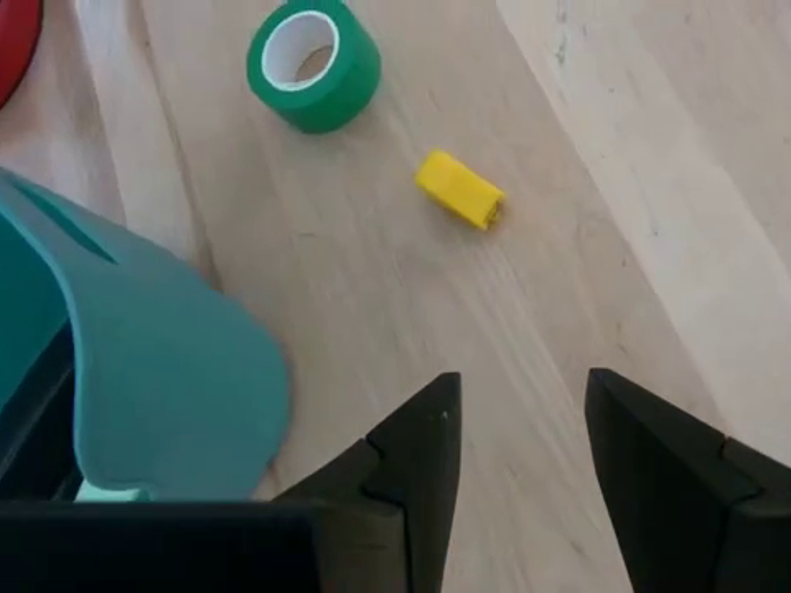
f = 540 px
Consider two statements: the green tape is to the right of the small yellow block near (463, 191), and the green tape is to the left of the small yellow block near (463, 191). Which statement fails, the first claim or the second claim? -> The first claim
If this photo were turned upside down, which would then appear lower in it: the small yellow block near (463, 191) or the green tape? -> The green tape
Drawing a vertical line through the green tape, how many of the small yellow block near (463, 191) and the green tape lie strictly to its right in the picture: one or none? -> One
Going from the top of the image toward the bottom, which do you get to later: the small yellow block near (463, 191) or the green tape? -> The small yellow block
